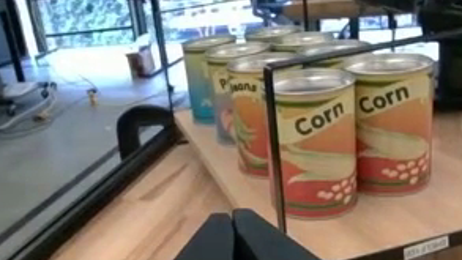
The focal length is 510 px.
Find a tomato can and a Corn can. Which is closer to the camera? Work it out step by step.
Tomato can: at (196, 46), depth: about 59.2 cm
Corn can: at (245, 68), depth: about 44.7 cm
Compare the depths: 44.7 < 59.2
Answer: Corn can
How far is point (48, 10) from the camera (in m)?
4.782
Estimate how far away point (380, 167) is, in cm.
39.3
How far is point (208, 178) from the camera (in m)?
0.588
